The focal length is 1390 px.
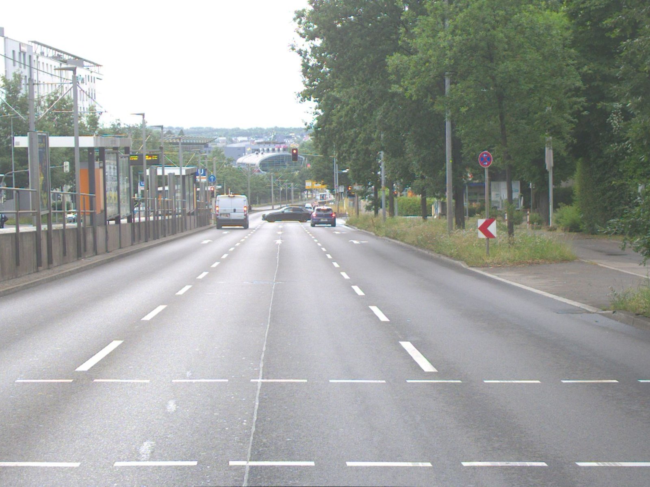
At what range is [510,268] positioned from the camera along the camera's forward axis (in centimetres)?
3460

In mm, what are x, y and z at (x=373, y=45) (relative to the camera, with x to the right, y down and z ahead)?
(1611, -6479, 45742)

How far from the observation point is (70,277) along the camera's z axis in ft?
98.6

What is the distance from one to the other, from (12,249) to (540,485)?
20.5 metres

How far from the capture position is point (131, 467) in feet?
27.4

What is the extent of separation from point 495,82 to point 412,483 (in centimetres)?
3057

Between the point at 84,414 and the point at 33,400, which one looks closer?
the point at 84,414

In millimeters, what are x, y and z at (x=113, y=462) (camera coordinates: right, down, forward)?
(-1296, 1330, 8491)

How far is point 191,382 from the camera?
1244cm

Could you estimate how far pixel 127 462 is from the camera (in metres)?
8.53

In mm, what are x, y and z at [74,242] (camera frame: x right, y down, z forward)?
(-6251, -23, 34642)

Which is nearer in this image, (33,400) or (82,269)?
(33,400)

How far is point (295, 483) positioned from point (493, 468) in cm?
129

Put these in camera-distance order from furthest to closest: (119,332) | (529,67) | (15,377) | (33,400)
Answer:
(529,67)
(119,332)
(15,377)
(33,400)

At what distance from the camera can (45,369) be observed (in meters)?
13.3

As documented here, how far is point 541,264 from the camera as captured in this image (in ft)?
118

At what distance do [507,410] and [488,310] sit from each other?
10.4 m

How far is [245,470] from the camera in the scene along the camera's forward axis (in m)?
8.28

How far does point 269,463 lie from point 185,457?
53cm

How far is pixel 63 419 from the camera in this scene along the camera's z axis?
33.8ft

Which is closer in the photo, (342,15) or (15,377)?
(15,377)

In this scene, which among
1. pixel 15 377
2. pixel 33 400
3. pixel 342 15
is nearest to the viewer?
pixel 33 400

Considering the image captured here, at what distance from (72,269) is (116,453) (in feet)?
77.4
